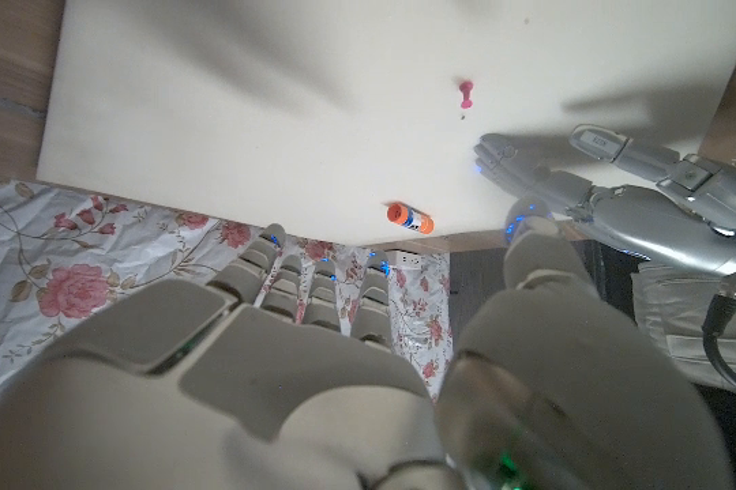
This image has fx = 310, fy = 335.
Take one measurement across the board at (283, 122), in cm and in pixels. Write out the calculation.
True span ≈ 52.5 cm
Edge pixels: (47, 122), (706, 122)
Span in the image = 706 - 47 = 659 px
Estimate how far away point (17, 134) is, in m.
0.304
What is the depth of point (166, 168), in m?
0.338
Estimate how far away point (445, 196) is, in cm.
41.1
